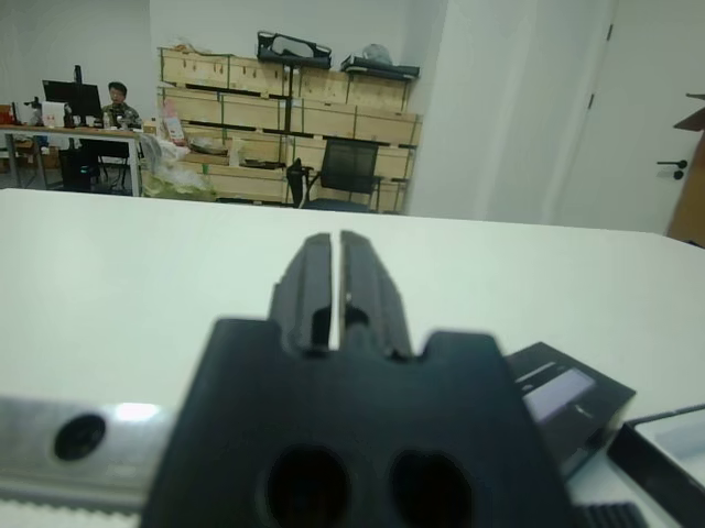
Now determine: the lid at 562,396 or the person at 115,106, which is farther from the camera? person
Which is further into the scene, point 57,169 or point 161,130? point 57,169
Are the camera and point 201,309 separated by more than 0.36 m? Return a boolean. False
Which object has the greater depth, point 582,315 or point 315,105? point 315,105
